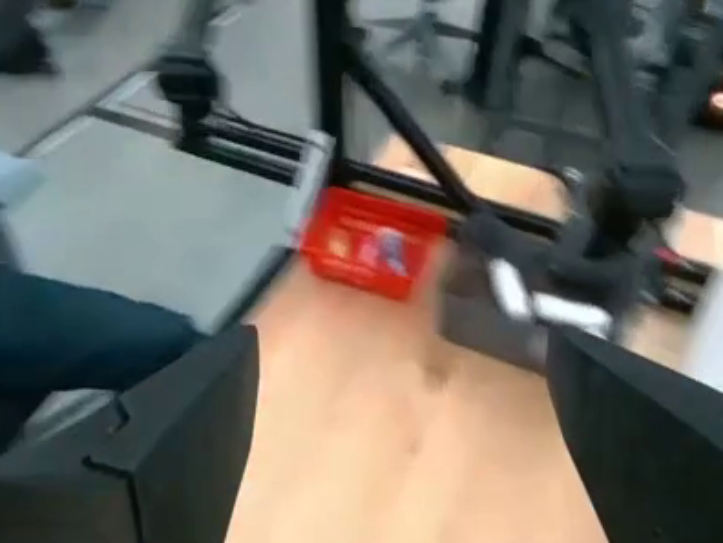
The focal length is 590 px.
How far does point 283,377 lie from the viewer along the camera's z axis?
0.63 m

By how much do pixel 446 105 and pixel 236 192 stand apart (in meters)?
0.91

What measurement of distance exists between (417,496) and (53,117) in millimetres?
2536

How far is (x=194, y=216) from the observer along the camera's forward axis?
2111 millimetres

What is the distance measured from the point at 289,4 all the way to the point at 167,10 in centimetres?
69.3

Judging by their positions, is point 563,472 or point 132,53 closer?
point 563,472

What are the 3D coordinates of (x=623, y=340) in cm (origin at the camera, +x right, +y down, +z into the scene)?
(28.7, 7.6, 65.4)

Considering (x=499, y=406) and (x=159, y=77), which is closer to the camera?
(x=499, y=406)

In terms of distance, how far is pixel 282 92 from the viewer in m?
2.50

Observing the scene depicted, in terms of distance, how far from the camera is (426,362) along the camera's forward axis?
0.64 m

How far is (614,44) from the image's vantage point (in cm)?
61.5

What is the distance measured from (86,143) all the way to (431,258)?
213.3 centimetres

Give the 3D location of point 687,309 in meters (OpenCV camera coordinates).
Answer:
(0.375, 0.044, 0.684)

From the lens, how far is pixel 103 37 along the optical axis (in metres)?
2.97

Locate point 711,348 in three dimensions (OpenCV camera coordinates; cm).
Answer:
(27.9, 6.1, 47.4)

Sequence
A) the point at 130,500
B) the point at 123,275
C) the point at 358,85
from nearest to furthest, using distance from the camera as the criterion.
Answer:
the point at 130,500, the point at 358,85, the point at 123,275

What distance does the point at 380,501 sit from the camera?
542mm

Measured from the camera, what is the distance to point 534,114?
7.413 ft

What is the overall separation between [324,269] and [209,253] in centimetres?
134.9

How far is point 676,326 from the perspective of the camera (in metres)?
0.67

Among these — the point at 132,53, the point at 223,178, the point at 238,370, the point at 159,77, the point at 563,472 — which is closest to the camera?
the point at 238,370

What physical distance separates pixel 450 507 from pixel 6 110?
2.73 meters

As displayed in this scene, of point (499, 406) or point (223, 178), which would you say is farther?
point (223, 178)
